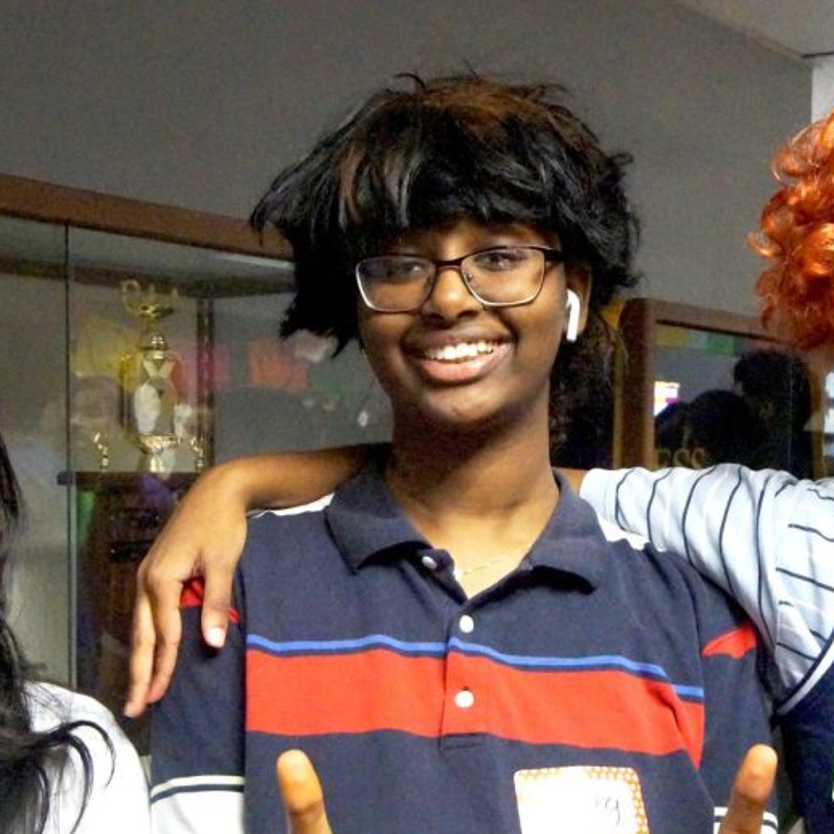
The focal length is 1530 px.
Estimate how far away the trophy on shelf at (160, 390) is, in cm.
270.3
